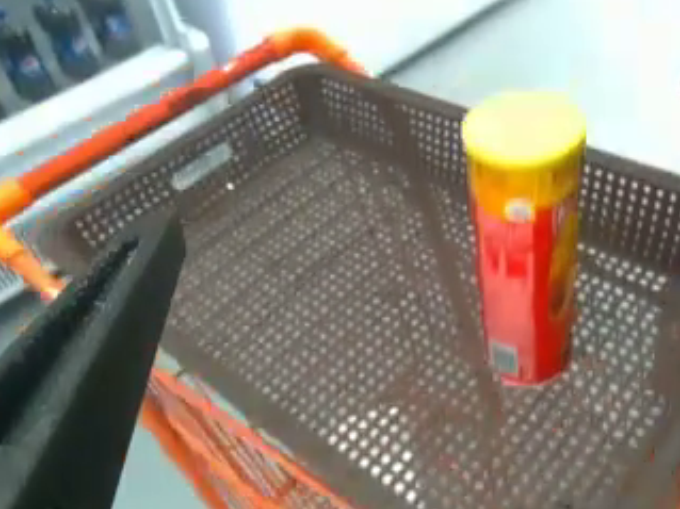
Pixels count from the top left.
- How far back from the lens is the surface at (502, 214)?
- 16.2 inches
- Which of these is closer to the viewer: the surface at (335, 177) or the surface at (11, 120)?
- the surface at (335, 177)
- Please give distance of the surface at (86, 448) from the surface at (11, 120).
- 62.4 inches
